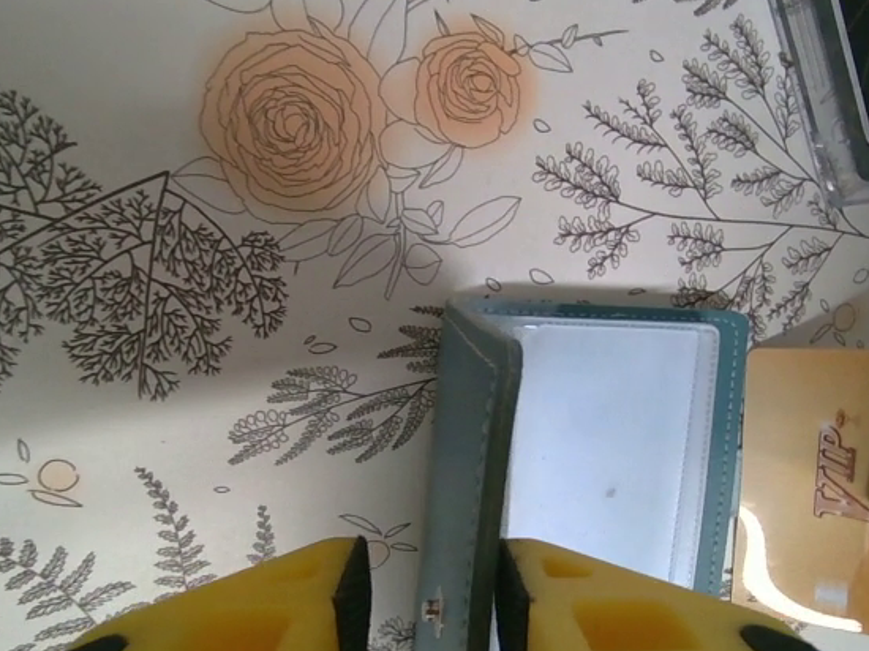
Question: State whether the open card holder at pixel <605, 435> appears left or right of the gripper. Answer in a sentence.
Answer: In the photo, the open card holder at pixel <605, 435> is found to the right of the gripper.

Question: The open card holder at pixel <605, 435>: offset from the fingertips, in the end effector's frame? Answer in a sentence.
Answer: In the end effector's own frame, reaching the open card holder at pixel <605, 435> takes a move of 4.8 cm to the right, 2.4 cm down and 7.0 cm forward.

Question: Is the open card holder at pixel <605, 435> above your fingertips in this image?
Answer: Yes.

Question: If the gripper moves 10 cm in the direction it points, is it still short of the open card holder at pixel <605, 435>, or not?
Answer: No

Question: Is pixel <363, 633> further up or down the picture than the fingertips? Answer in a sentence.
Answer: In the picture, pixel <363, 633> appears further down.

